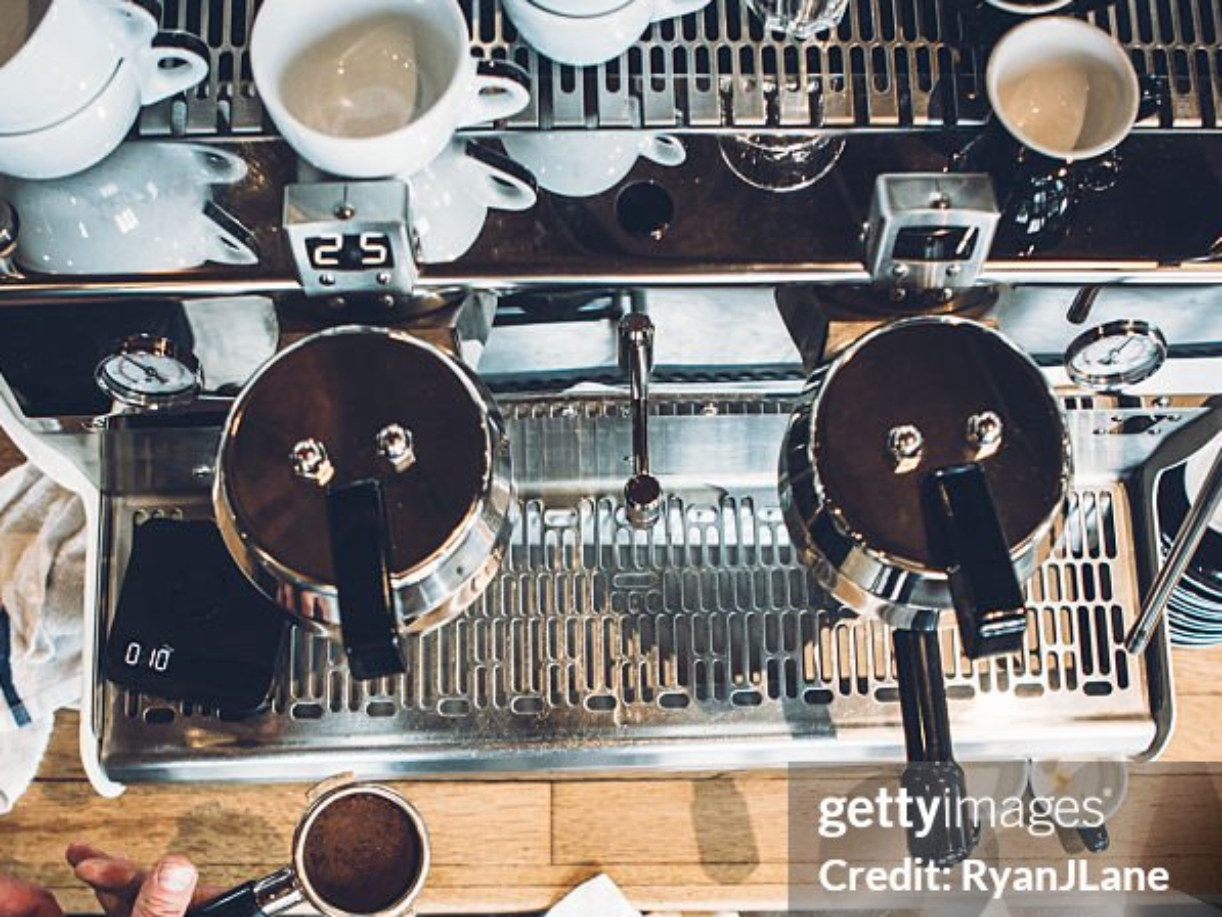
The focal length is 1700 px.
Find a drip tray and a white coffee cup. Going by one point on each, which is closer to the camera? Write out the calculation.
Drip tray: at (660, 633), depth ≈ 94.8 cm
White coffee cup: at (371, 66), depth ≈ 79.5 cm
Comparison: 79.5 < 94.8
Closer: white coffee cup
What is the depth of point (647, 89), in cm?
80.6
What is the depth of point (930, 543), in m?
0.733
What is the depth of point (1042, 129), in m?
0.809
